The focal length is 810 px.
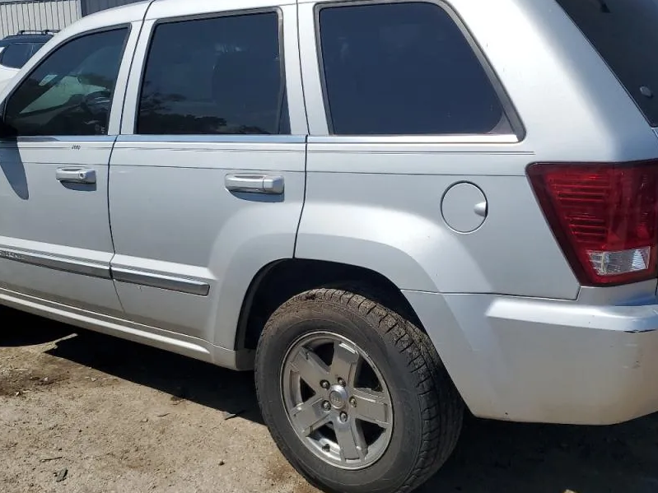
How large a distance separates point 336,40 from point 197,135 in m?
0.73

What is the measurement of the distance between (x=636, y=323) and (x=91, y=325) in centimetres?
262

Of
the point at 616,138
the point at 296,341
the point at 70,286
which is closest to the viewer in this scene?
the point at 616,138

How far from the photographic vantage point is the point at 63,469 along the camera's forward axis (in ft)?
11.2

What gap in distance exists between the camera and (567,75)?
2506 mm

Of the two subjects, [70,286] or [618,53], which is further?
[70,286]

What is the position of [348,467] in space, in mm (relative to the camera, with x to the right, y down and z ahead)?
(74, 841, 3079)

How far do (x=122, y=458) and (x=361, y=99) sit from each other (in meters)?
1.87

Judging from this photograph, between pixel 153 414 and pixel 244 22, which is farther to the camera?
pixel 153 414

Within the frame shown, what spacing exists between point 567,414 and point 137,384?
2.43m

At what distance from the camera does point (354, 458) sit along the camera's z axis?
121 inches

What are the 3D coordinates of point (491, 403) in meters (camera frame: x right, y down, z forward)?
(0.54, 0.52, 2.72)

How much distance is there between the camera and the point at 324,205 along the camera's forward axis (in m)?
2.92

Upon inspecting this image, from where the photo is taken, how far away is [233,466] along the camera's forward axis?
3434 mm

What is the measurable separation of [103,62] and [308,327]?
1723 millimetres

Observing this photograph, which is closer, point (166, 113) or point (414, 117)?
point (414, 117)

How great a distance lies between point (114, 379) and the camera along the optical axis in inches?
171

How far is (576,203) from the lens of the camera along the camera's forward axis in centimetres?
245

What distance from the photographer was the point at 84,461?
3.48 m

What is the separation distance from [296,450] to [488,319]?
1.06 m

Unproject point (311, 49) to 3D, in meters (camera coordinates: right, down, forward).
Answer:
(-0.07, -0.74, 3.06)

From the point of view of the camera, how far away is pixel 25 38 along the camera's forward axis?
1487 cm

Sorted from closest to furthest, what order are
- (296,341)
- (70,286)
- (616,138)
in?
1. (616,138)
2. (296,341)
3. (70,286)
